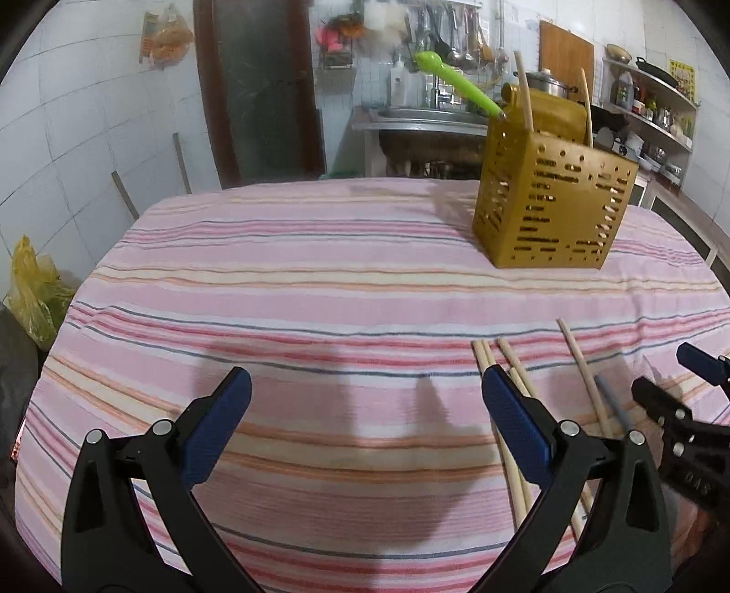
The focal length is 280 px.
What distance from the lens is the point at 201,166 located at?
4.503ft

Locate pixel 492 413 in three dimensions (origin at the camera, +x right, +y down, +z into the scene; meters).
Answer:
(0.050, 0.049, 0.096)

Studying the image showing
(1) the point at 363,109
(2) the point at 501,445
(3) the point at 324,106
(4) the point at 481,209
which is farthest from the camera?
(3) the point at 324,106

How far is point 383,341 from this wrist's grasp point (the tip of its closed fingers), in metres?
0.053

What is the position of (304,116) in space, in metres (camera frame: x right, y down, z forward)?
(-0.316, -0.904, 1.241)

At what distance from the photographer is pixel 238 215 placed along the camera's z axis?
310 mm

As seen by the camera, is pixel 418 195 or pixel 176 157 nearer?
pixel 418 195

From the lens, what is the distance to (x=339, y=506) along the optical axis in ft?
0.351

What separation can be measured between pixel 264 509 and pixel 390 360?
116 mm

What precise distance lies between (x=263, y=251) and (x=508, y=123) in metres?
0.247

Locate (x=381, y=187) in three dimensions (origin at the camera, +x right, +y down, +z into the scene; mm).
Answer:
(22, -135, 352)

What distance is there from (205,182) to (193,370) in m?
1.706

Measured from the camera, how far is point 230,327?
189mm

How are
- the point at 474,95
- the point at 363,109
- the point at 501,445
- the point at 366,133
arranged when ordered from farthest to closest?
the point at 363,109
the point at 366,133
the point at 474,95
the point at 501,445

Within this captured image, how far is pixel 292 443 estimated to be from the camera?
5.18 inches

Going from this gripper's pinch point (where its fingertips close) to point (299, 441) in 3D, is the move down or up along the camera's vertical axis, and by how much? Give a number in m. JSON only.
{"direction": "down", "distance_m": 0.046}

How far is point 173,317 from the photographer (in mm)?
194

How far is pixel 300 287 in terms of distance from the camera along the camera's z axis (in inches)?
8.64

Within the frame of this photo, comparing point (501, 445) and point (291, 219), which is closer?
point (501, 445)

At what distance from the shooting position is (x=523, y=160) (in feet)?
0.561

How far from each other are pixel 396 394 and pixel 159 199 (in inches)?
63.01

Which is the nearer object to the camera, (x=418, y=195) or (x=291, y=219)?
(x=291, y=219)

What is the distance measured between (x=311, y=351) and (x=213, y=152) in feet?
5.426

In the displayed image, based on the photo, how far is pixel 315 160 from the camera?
141.5 centimetres

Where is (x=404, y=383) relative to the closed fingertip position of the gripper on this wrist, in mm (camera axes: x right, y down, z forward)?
(24, 20, 29)

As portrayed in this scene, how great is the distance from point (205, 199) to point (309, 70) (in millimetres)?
1189

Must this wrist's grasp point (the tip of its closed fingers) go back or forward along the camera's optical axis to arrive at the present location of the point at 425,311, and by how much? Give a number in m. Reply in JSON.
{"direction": "forward", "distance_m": 0.069}
